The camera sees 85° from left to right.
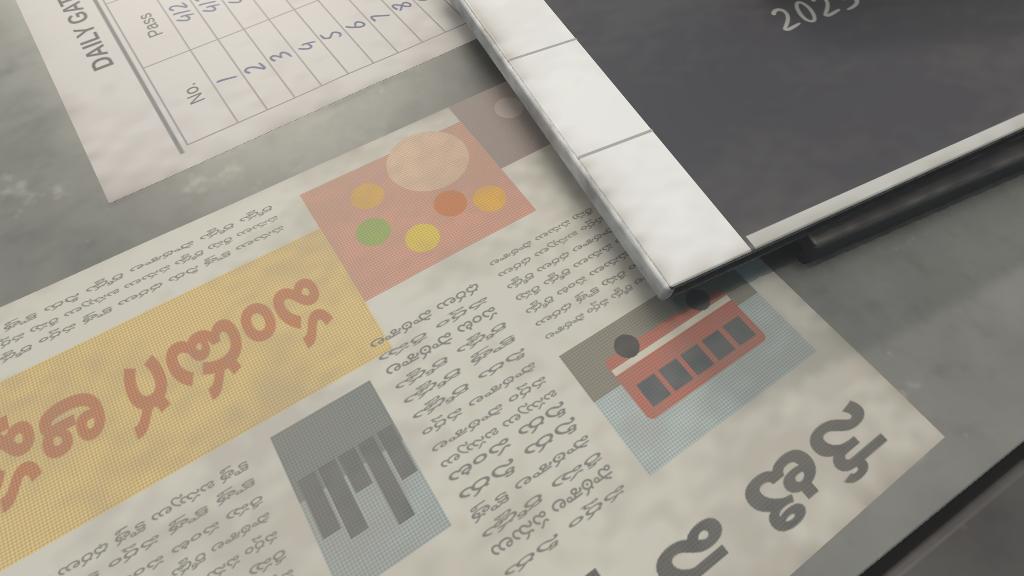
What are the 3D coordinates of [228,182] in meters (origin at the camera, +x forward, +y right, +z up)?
(0.212, -0.108, 0.040)

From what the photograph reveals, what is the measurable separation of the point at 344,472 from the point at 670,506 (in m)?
0.093

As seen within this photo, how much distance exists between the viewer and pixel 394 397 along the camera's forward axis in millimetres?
171

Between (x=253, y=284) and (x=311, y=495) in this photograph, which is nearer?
(x=311, y=495)

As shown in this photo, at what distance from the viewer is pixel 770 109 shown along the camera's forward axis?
0.205m

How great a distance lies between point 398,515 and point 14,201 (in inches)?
7.38

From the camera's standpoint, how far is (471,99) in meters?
0.235

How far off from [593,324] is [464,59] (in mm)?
139

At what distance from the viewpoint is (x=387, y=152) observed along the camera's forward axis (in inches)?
8.66

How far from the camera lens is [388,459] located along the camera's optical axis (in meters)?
0.162

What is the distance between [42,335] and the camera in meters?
0.180

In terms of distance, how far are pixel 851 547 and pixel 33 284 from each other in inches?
10.52

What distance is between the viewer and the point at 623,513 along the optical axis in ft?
0.509

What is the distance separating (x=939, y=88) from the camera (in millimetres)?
211

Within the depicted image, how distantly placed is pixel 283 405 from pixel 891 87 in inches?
9.59

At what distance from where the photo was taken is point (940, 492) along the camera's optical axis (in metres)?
0.159

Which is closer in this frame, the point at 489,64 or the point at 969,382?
the point at 969,382

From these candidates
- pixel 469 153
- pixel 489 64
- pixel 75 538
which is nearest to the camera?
pixel 75 538

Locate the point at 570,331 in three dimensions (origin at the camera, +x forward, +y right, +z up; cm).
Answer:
(18.3, 1.9, -1.4)

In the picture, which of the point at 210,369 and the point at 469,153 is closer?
the point at 210,369

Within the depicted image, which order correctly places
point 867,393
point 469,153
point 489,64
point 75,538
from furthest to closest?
point 489,64
point 469,153
point 867,393
point 75,538

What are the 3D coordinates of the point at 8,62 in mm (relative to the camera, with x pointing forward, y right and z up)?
(244, -220, 98)

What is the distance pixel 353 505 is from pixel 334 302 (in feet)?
0.216
